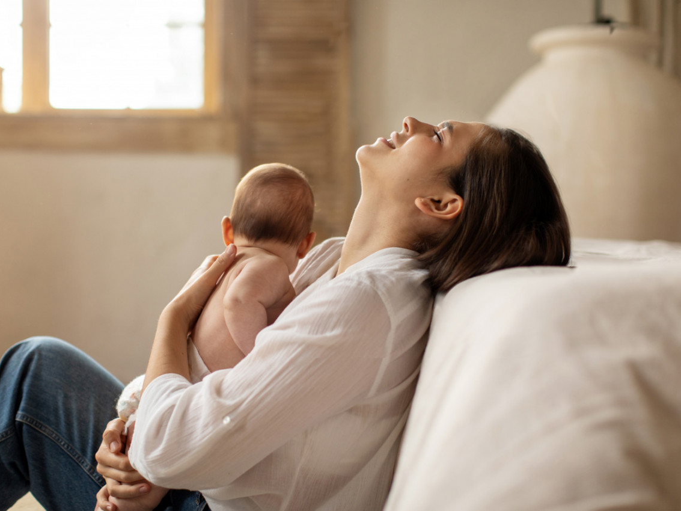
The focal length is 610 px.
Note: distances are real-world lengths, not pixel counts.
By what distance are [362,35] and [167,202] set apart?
1.13 m

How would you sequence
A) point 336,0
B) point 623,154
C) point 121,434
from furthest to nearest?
1. point 336,0
2. point 623,154
3. point 121,434

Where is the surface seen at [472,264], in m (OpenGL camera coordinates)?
(0.17, -0.01, -0.79)

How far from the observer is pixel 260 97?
258 centimetres

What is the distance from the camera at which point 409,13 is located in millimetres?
2723

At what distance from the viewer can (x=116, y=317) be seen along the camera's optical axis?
259 cm

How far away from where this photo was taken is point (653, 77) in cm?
223

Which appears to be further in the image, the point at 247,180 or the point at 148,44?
the point at 148,44

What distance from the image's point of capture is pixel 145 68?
2.73 m

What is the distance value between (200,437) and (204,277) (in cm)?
40

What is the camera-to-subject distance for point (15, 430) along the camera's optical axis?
3.42 ft

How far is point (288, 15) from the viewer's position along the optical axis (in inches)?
101

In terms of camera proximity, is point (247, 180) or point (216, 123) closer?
point (247, 180)

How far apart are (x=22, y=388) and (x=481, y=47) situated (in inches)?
94.0

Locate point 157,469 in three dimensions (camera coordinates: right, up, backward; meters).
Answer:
(-0.21, -0.25, -0.69)

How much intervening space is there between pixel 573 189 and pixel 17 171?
2230mm

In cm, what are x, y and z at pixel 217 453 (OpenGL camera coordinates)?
(-13, -22, -66)

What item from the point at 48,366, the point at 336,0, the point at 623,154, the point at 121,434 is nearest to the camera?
the point at 121,434

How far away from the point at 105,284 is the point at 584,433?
2.42m

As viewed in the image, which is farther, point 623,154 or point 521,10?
point 521,10

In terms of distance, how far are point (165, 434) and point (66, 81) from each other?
2.48m

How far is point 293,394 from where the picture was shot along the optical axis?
0.65m

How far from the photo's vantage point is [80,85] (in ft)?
8.88
